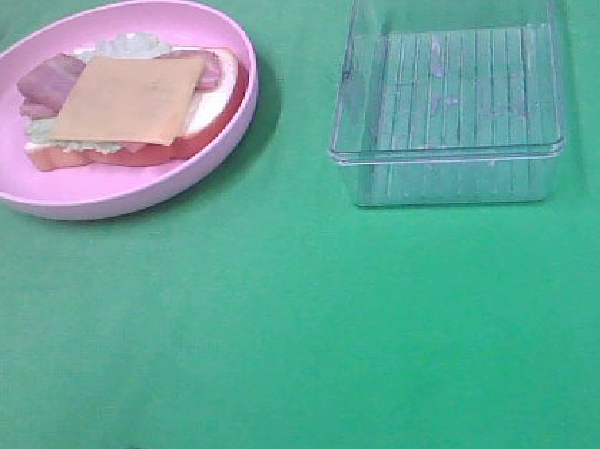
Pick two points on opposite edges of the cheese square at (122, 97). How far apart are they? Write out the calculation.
Physical size ≈ 8.5 cm
Edges: (70, 95), (190, 101)
Size in the image = √((190 − 70)² + (101 − 95)²) = 120 px
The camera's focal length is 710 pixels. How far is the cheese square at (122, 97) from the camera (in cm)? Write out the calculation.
Depth = focal length × physical size ÷ size in the image = 710 × 8.5 ÷ 120 = 50.3 cm
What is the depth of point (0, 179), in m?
0.47
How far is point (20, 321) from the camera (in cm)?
42.1
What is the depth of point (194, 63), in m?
0.49
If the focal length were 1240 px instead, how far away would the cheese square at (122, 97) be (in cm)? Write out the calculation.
Depth = focal length × physical size ÷ size in the image = 1240 × 8.5 ÷ 120 = 87.8 cm
